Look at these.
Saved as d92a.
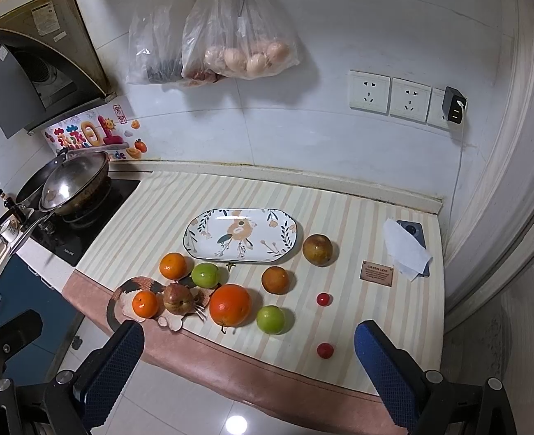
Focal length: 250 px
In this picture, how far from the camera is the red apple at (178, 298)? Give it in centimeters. about 46.0 cm
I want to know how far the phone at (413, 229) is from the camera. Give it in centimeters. about 56.5 cm
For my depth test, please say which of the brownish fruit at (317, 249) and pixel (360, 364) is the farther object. the brownish fruit at (317, 249)
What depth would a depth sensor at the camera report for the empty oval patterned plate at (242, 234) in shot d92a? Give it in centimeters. about 61.4 cm
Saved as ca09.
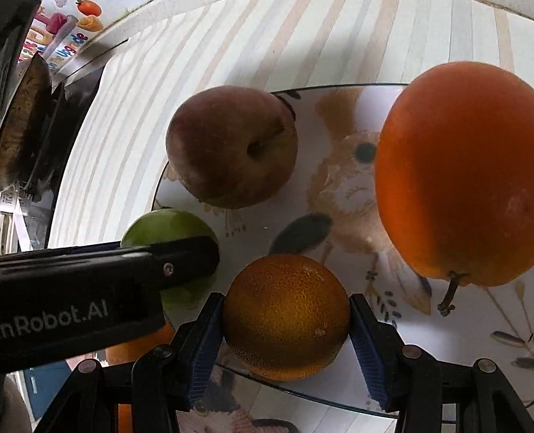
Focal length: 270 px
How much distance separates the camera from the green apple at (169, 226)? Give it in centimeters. about 13.4 cm
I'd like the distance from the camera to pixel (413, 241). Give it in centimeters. about 6.9 cm
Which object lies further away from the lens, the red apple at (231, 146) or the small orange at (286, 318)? the red apple
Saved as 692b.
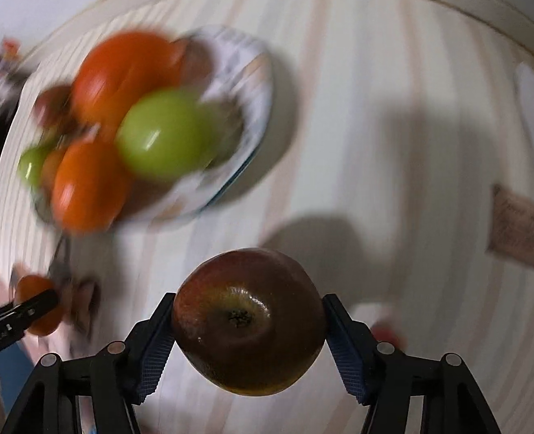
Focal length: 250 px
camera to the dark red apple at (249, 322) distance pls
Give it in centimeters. about 7.4 cm
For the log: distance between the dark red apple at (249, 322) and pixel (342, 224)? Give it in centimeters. about 7.8 cm
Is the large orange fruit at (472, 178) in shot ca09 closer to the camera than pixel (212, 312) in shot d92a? yes
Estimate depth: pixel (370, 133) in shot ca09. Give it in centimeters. about 13.0 cm
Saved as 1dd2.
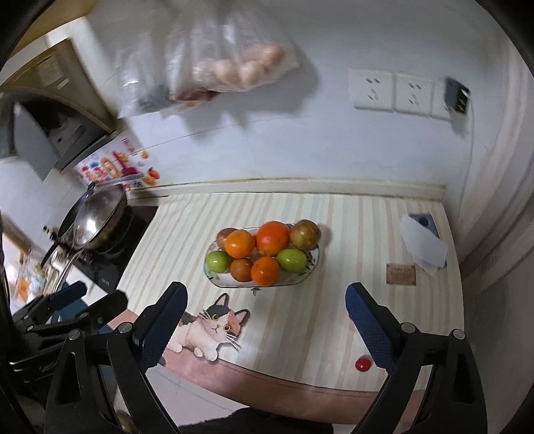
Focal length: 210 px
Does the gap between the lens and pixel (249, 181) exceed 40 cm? yes
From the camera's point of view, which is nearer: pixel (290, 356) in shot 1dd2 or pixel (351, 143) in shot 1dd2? pixel (290, 356) in shot 1dd2
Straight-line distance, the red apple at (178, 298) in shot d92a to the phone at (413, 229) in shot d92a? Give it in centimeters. about 57.1 cm
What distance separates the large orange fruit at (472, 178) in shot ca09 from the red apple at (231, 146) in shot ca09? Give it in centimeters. about 8.7 cm
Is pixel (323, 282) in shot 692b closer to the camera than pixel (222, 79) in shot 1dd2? yes
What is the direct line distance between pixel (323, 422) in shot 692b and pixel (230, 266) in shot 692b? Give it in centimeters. about 12.3 cm
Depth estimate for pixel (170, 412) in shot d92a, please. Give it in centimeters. about 90.4 cm
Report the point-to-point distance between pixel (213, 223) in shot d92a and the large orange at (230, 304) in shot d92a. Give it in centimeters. about 26.9 cm
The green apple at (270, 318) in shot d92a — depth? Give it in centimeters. about 41.8 cm
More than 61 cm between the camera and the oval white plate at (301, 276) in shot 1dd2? no
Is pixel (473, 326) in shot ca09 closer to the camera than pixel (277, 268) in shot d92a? yes
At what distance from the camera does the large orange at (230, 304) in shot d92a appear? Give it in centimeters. about 43.2 cm
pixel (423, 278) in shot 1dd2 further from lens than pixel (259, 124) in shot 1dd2 no
